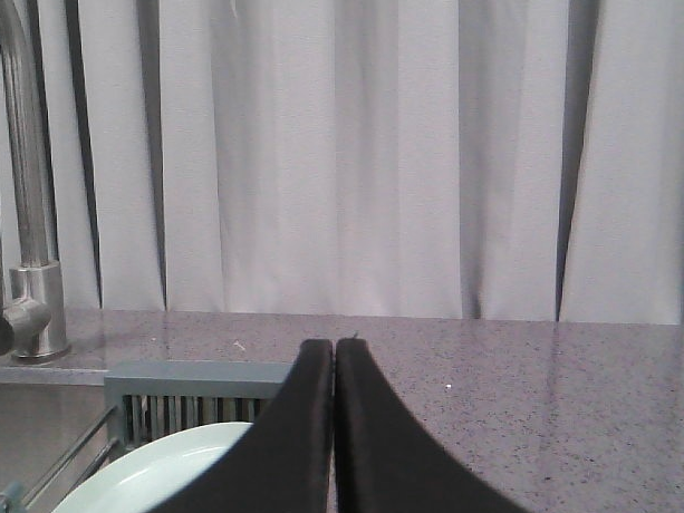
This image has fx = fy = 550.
<question>Work out which of the plate @ (x=159, y=472) and the point at (x=410, y=345) is closer to the camera.
a. the plate @ (x=159, y=472) b. the point at (x=410, y=345)</question>
<answer>a.</answer>
<question>Work out which of the point at (x=483, y=351) and the point at (x=159, y=224) is closer to the camera.
a. the point at (x=159, y=224) b. the point at (x=483, y=351)</question>
<answer>b.</answer>
<question>Work out which of the point at (x=148, y=139) and the point at (x=537, y=438) is closer to the camera.
a. the point at (x=148, y=139) b. the point at (x=537, y=438)</question>
<answer>b.</answer>
<question>Please report the distance between the lens and the point at (x=64, y=86).
a. 62.8cm b. 92.0cm</question>
<answer>a.</answer>
<question>Give an estimate of the distance between the point at (x=275, y=206) and the plate @ (x=159, y=472).
a. 15.0cm b. 7.0cm c. 31.8cm</question>
<answer>c.</answer>
<question>Roughly how far is the point at (x=483, y=351) from the point at (x=159, y=224) in the actual scene?
a. 80.9cm b. 40.9cm c. 160.1cm</question>
<answer>b.</answer>
<question>Measure the straight-line distance from the point at (x=148, y=139) to the point at (x=64, y=86).
a. 10.9cm b. 5.7cm</question>
<answer>a.</answer>
<question>In this picture, how far from the camera is the point at (x=275, y=206)?
a. 65.8cm b. 143.5cm</question>
<answer>a.</answer>
